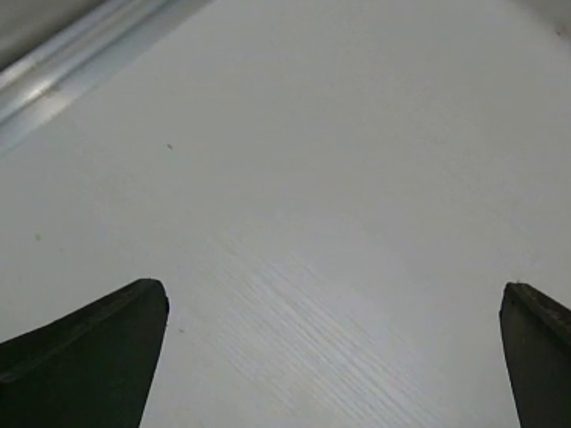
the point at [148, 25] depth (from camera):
0.54 meters
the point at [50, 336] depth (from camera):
0.11 meters
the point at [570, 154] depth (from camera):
0.57 meters
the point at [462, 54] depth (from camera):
0.59 meters
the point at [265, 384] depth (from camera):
0.44 meters
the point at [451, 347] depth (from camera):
0.47 meters
